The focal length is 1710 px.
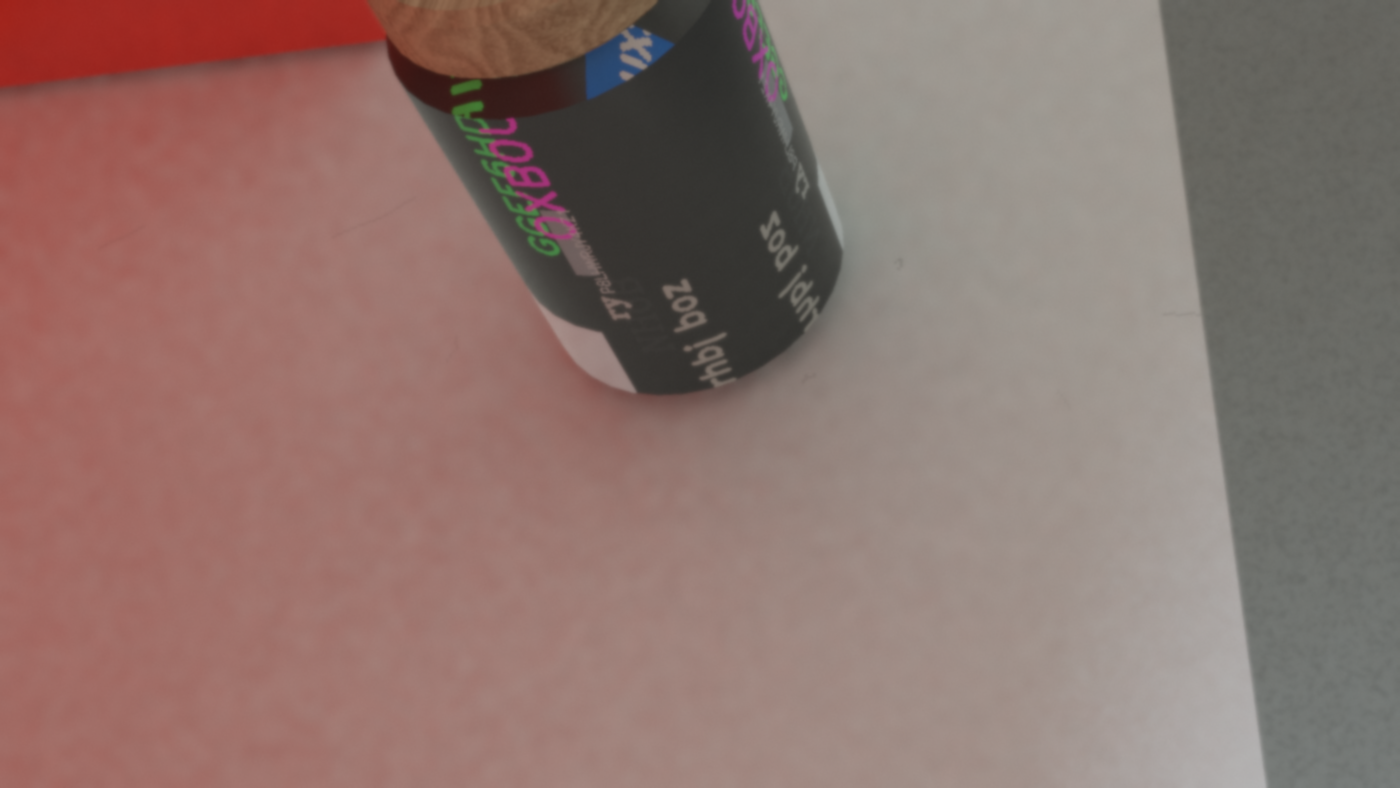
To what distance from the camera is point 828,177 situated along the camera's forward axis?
1.210ft

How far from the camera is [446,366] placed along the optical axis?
372 mm

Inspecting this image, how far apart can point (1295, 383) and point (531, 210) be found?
0.790 meters

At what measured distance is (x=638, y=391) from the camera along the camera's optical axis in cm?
34.2

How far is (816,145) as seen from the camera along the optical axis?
1.232 feet

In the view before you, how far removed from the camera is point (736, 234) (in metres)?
0.310

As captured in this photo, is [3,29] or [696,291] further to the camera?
[3,29]

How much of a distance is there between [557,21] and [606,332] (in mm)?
77

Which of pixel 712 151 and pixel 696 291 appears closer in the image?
pixel 712 151

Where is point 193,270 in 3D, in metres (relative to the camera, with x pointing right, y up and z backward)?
(-0.123, 0.030, -0.415)

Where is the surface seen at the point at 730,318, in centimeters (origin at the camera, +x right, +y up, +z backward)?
(0.6, 1.4, -32.4)

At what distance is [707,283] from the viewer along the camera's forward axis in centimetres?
31.5

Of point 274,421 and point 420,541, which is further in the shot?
point 274,421

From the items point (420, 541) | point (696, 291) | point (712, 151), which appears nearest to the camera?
point (712, 151)

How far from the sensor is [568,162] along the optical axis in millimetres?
286

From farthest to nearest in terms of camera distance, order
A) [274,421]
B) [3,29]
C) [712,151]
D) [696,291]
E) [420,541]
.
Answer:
[3,29] → [274,421] → [420,541] → [696,291] → [712,151]

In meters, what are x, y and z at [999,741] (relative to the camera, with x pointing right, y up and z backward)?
(0.050, -0.058, -0.285)

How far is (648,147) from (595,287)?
3.6 centimetres

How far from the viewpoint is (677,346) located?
0.327 meters

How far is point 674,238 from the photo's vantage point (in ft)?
0.997

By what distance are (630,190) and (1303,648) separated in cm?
71.5

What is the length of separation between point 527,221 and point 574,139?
0.085ft

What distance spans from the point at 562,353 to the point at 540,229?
0.064 metres
